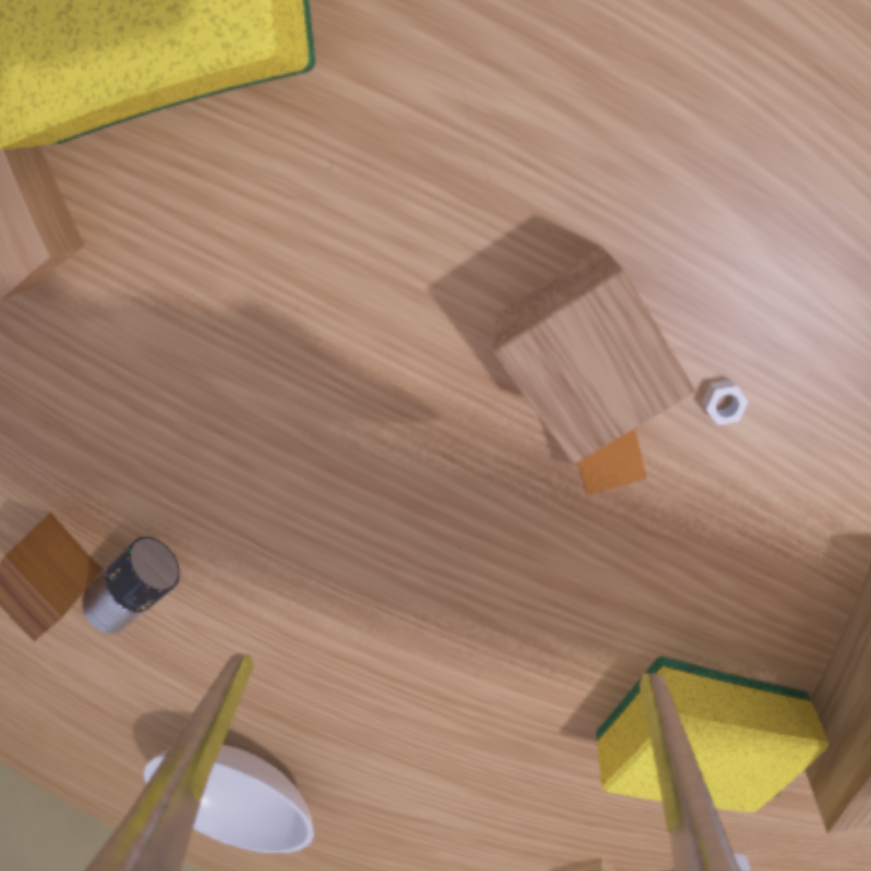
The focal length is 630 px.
(1) Approach-axis distance from fingertips to the block at (613, 465), please. (Unit: centimeters) Round it.
Solution: Around 8 cm.
(2) Approach-axis distance from fingertips to the nut, please. (Unit: centimeters) Round it.
Solution: Around 10 cm.
(3) Approach-axis distance from fingertips to the battery, please. (Unit: centimeters) Round it.
Solution: Around 8 cm.
(4) Approach-axis distance from fingertips to the block at (589, 357), please. (Unit: centimeters) Round it.
Solution: Around 6 cm.
